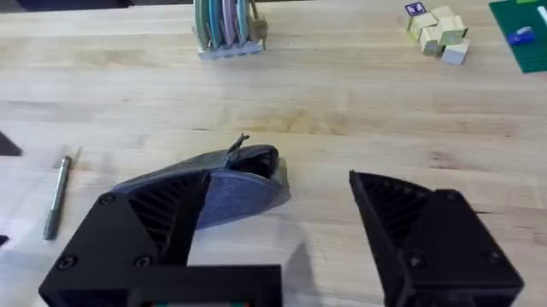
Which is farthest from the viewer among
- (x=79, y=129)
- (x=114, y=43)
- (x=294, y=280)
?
(x=114, y=43)

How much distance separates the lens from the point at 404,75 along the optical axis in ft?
1.661

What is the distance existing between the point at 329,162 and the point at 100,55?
0.538m

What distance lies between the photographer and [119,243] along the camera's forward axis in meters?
0.115

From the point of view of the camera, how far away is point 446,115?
46.1 centimetres

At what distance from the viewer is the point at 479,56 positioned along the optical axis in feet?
1.638

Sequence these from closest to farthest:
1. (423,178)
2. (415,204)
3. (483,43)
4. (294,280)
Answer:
(415,204) < (294,280) < (423,178) < (483,43)

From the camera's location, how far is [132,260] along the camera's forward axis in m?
0.107

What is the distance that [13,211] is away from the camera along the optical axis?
510mm

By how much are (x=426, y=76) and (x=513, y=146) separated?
15.8 centimetres

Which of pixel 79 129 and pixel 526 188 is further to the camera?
pixel 79 129

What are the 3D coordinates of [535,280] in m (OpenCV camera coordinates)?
(0.288, 0.148, 0.349)

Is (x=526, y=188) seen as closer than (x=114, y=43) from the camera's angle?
Yes

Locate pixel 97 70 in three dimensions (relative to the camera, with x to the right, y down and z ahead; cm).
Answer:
(-36.6, -16.1, 63.8)

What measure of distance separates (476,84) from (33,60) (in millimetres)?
872

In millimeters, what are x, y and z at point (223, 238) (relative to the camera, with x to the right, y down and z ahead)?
(-74, 123, 431)

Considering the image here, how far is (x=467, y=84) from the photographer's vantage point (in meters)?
0.480

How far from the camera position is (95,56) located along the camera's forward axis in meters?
0.660

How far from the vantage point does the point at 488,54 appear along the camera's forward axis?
0.499 metres

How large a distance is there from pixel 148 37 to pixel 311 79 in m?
0.375

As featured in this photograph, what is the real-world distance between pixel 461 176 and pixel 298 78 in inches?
11.43

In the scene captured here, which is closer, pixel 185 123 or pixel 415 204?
pixel 415 204

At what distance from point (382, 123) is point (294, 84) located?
161 mm
